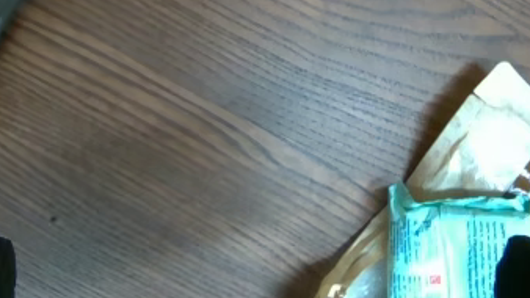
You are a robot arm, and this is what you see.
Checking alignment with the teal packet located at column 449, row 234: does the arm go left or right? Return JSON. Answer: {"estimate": "right"}
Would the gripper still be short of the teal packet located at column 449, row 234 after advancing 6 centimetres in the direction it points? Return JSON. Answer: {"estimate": true}
